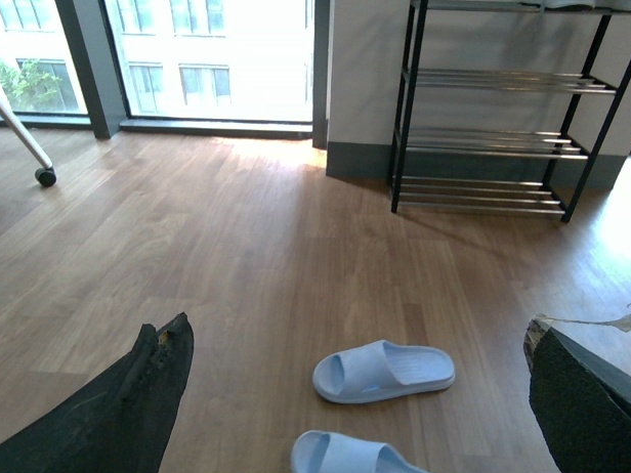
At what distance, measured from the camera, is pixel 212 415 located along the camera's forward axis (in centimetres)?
61.6

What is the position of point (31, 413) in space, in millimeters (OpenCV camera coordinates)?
(-430, 267, 610)

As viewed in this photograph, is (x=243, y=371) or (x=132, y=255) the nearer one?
(x=243, y=371)

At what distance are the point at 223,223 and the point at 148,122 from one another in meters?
0.921

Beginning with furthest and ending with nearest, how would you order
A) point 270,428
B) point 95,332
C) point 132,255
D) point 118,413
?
point 132,255 → point 95,332 → point 270,428 → point 118,413

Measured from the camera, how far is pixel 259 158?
4.875 feet

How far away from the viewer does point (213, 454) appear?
57.2 cm

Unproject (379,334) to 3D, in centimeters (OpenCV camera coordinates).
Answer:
(12.0, 18.3, 76.2)

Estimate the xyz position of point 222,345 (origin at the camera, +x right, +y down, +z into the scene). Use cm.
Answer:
(-16.5, 19.5, 72.7)

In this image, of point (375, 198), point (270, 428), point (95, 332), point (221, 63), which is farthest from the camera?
point (221, 63)

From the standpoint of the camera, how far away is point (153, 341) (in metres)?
0.084

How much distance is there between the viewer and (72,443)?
0.060m

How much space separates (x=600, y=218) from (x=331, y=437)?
42.20 inches

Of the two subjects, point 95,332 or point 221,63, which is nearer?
point 95,332

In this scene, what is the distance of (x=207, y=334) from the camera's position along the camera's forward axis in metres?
0.745

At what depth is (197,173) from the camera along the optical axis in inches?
53.41

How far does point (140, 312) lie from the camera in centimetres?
79.2

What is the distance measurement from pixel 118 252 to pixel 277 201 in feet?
1.470

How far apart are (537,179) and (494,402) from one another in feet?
3.036

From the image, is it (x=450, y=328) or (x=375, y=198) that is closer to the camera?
(x=450, y=328)

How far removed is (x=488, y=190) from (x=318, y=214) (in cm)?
54.1

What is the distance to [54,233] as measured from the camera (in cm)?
102.4

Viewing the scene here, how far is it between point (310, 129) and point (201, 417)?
1277mm
